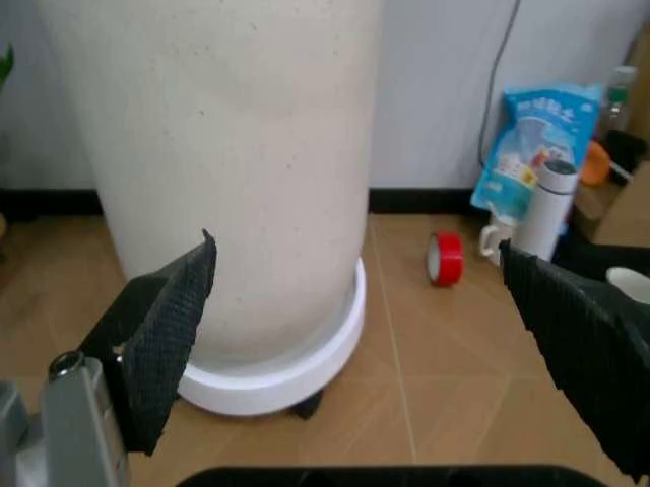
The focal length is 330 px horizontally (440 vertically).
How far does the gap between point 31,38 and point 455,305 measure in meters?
1.094

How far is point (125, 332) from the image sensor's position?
0.077 metres

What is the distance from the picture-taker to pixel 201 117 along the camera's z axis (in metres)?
0.298

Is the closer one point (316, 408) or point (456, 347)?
point (316, 408)

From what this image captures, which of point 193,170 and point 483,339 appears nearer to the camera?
point 193,170

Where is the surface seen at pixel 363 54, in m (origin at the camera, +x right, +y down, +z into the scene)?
(0.044, -0.157, 0.356)

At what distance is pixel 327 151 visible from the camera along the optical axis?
36.0 centimetres

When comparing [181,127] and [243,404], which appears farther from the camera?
[243,404]

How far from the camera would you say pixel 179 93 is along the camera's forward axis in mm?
289

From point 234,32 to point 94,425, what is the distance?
0.270 meters

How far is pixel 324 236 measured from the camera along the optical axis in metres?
0.406

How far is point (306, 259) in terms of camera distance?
401 millimetres

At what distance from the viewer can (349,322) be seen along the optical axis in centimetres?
54.0

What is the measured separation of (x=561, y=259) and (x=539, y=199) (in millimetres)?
139

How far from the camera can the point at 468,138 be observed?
88.1cm

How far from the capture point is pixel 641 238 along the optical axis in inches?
26.02

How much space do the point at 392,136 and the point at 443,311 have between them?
38.0 cm

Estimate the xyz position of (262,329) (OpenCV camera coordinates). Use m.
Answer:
(-0.078, 0.081, 0.424)

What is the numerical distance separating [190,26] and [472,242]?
0.800m

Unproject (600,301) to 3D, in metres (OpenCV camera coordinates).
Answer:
(0.072, 0.011, 0.084)

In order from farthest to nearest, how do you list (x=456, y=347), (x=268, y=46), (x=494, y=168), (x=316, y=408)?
(x=494, y=168)
(x=456, y=347)
(x=316, y=408)
(x=268, y=46)

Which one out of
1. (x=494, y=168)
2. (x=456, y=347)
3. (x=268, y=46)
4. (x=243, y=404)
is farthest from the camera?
(x=494, y=168)

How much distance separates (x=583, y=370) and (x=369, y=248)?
30.39 inches
